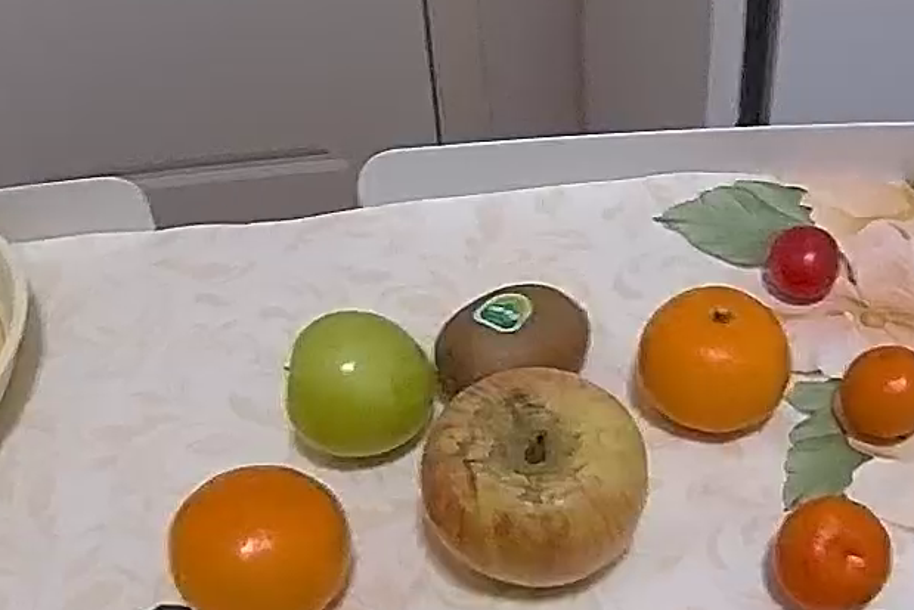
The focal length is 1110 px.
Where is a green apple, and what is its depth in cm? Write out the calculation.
Position in the image: (361, 384)
Edges: (352, 462), (369, 312)
Apparent span = sqrt((369 - 352)**2 + (462 - 312)**2) = 151 px
Physical span ~ 5.5 cm
Depth = focal length * physical span / apparent span = 1110 * 5.5 / 151 = 40.4 cm
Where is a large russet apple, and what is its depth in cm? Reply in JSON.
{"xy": [535, 477], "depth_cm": 33.8}
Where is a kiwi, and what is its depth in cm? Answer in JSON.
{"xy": [513, 333], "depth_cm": 41.3}
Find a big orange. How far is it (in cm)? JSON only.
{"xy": [257, 551], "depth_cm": 33.6}
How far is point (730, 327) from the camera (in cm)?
40.2
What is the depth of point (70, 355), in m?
0.460
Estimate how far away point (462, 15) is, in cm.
137.7
